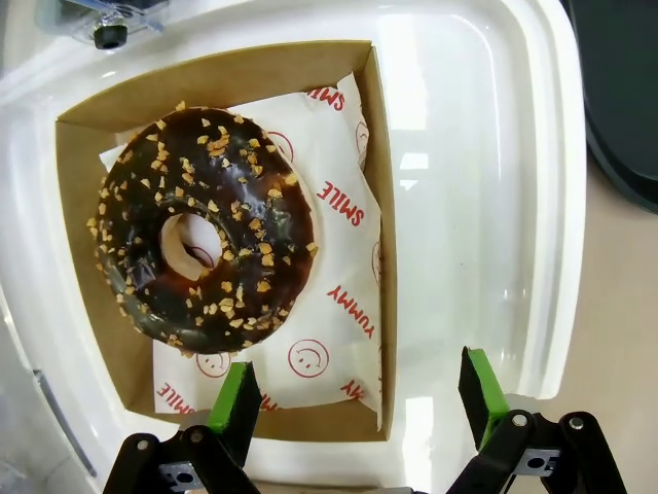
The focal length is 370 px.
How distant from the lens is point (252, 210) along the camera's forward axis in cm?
11.2

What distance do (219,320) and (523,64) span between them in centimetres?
13.7

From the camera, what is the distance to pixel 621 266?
13.8cm

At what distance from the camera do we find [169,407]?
157mm

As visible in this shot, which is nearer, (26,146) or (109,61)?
(109,61)

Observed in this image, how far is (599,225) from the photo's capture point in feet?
0.442

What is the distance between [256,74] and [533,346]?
0.473ft

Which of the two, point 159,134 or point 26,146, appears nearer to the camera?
point 159,134

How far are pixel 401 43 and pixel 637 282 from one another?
0.154 m

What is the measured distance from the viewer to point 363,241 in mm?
141

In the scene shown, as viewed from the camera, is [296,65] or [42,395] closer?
[296,65]

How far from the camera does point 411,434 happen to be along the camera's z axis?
0.573 ft

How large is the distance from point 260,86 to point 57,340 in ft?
0.669

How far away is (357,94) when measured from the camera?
119mm

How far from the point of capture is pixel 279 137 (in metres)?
0.131

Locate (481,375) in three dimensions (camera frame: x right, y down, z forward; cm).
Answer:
(4.9, 3.7, 11.6)

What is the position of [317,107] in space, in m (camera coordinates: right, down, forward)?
(-0.007, -0.059, 0.128)
